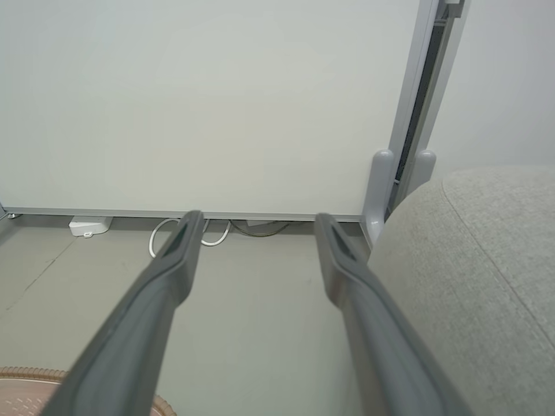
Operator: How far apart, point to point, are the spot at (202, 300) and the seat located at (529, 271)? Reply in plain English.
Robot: Roughly 52.4 cm in a straight line.
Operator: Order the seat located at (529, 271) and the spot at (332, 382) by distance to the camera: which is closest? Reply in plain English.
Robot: That's the seat located at (529, 271).
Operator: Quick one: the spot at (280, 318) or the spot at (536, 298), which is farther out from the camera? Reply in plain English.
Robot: Probably the spot at (280, 318).
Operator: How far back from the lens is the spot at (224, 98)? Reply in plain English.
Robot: Roughly 52.8 cm from the viewpoint.
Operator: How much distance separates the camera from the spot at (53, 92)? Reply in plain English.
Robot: Around 52.4 cm.
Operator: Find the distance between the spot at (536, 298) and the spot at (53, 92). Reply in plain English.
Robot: Approximately 74.9 cm.
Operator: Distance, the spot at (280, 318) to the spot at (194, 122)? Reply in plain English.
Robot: Just about 41.9 cm.
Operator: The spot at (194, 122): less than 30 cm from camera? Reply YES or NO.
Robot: NO
